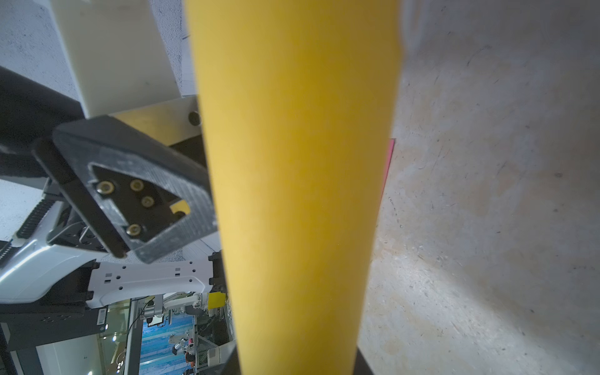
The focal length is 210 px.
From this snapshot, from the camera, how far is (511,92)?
0.148 m

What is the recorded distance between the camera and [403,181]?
0.717 ft

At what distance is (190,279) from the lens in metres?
0.421

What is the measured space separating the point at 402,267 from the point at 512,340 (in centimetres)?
8.8

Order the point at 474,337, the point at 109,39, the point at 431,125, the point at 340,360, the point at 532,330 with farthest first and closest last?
the point at 431,125 → the point at 474,337 → the point at 532,330 → the point at 109,39 → the point at 340,360

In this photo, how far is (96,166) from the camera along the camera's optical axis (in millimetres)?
77

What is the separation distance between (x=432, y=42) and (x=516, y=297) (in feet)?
0.677

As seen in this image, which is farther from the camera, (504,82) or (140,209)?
(504,82)

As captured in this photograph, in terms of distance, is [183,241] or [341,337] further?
[183,241]

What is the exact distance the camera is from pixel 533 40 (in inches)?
5.47

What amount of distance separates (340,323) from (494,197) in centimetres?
16.6

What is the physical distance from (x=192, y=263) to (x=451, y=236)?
436 mm

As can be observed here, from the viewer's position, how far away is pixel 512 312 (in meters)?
0.145

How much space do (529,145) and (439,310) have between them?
0.136 metres

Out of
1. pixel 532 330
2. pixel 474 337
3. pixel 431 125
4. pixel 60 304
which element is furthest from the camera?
pixel 60 304

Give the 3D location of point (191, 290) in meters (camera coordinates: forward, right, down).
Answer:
(0.423, -0.210, 0.170)

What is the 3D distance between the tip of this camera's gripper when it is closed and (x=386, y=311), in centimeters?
18.5

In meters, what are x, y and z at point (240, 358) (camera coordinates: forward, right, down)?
(0.063, -0.017, 0.045)

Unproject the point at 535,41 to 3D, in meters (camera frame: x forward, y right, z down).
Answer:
(0.139, 0.157, -0.097)

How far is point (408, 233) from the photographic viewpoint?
0.213 metres

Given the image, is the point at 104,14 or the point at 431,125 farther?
the point at 431,125

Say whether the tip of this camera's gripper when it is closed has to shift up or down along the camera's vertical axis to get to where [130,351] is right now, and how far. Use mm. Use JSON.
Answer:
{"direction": "down", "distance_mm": 445}

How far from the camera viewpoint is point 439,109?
190mm

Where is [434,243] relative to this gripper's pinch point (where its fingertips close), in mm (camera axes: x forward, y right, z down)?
(97, 125, -13)

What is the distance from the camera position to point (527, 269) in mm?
139

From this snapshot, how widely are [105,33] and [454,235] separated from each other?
26.3cm

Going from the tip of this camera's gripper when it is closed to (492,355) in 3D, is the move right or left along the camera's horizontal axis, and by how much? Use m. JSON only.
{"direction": "right", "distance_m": 0.144}
